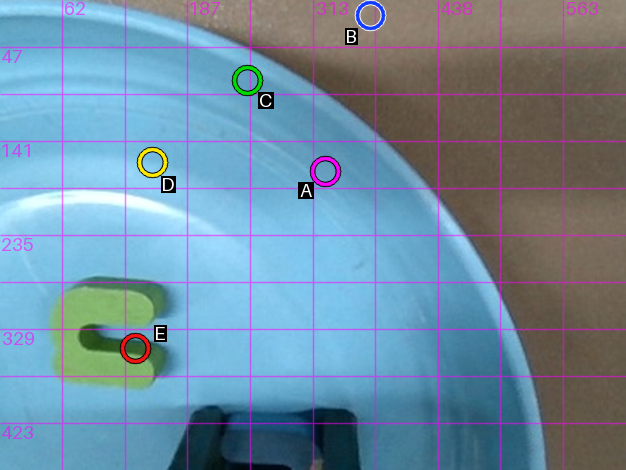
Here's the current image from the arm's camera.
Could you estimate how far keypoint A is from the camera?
5.4 inches.
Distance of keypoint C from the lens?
4.9 inches.
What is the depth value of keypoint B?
5.6 inches.
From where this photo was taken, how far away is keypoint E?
6.0 inches.
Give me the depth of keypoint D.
5.8 inches.
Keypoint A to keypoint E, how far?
2.4 inches.
